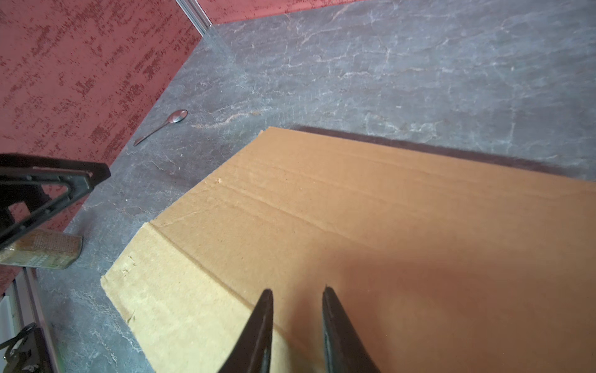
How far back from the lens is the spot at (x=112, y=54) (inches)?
It's about 20.1 in away.
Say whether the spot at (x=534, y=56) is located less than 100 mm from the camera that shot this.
nope
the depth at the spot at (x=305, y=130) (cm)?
30.7 cm, roughly.
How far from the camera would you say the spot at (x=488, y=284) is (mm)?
Its depth is about 98 mm.
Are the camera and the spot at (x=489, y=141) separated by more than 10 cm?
yep
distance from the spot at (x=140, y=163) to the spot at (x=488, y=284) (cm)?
Roughly 56.4 cm.
